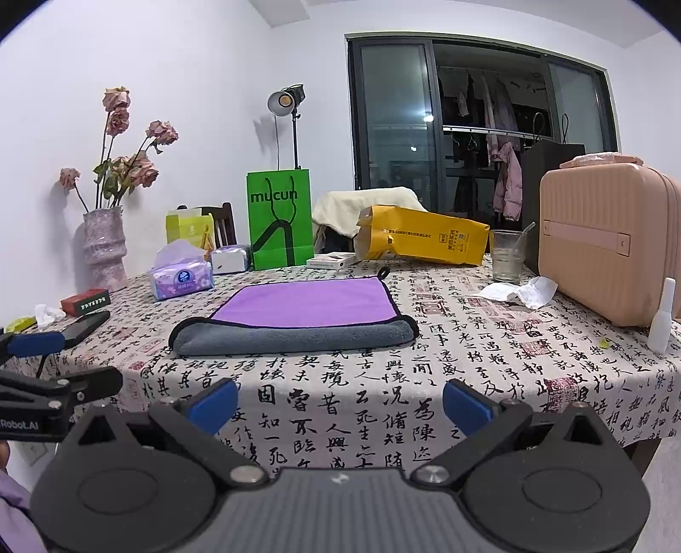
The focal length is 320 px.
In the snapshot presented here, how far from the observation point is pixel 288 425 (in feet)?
0.96

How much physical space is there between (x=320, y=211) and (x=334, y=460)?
5.105 feet

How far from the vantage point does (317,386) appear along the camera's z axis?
28.5 cm

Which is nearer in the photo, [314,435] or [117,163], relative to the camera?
[314,435]

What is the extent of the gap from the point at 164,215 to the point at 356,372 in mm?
1159

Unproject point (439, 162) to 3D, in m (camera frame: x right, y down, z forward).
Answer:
(0.736, -1.086, 2.145)

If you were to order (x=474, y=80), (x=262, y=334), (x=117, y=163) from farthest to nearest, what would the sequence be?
(x=474, y=80) > (x=117, y=163) > (x=262, y=334)

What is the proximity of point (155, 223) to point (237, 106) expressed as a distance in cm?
104.1

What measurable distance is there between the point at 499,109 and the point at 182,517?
394.9 cm

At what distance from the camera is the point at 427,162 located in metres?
2.19

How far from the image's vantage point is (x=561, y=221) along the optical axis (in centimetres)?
45.6

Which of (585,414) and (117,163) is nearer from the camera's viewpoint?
(585,414)

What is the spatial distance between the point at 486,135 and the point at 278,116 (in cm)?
226.6

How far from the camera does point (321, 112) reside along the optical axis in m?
2.00

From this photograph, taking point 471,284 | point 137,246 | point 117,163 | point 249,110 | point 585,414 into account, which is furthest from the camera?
point 249,110

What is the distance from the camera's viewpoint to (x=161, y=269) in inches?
23.68

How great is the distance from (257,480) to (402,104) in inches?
103.06

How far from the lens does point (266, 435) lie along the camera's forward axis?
0.30 m

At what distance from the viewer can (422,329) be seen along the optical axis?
401 millimetres

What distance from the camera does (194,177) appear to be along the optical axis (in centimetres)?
126.8

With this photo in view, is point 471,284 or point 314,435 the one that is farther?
point 471,284

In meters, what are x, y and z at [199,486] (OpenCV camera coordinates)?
(-0.027, 0.034, 0.048)

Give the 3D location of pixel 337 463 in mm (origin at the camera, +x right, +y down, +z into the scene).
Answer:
(-5, 161, 297)
